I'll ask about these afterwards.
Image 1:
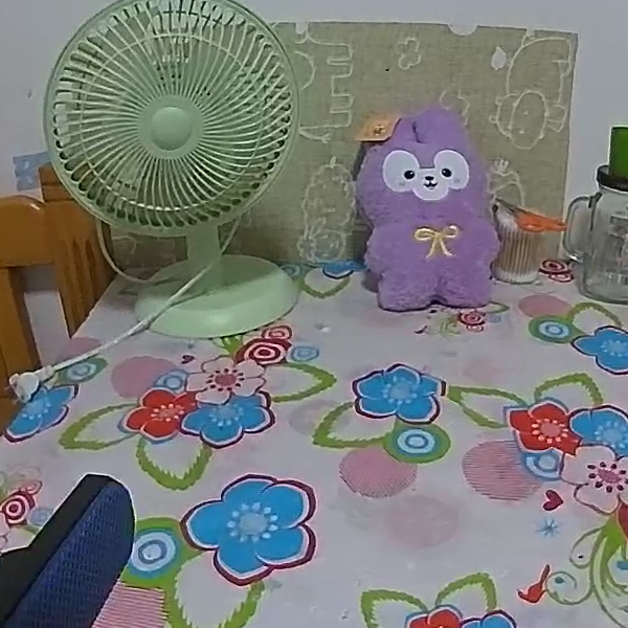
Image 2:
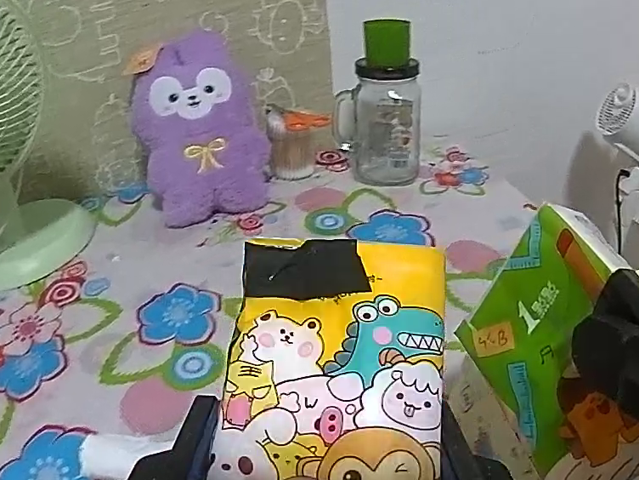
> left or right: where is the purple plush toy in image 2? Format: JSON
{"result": "left"}
